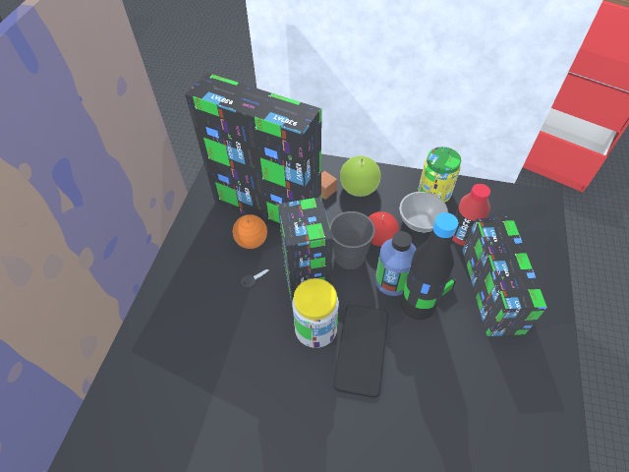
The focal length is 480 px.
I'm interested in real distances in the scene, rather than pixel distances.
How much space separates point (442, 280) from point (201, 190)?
1.725 ft

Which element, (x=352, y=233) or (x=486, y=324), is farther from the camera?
(x=352, y=233)

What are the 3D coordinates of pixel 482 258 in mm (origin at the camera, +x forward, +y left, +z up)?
(786, -276, -36)

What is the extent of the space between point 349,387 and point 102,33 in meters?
0.72

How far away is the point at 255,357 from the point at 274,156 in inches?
12.68

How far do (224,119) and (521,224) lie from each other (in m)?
0.59

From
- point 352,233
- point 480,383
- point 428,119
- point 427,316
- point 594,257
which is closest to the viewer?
point 480,383

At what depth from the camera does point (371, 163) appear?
3.008 feet

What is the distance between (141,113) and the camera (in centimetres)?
98.5

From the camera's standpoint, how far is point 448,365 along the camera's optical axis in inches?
29.70

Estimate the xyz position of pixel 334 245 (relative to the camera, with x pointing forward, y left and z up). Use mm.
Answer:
(811, -34, -16)

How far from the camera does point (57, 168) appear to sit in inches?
30.30

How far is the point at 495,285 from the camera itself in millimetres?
735

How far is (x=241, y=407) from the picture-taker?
2.360 ft

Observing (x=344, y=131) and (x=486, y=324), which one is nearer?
(x=486, y=324)

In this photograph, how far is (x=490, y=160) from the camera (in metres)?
1.35

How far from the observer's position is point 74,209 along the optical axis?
2.719 ft
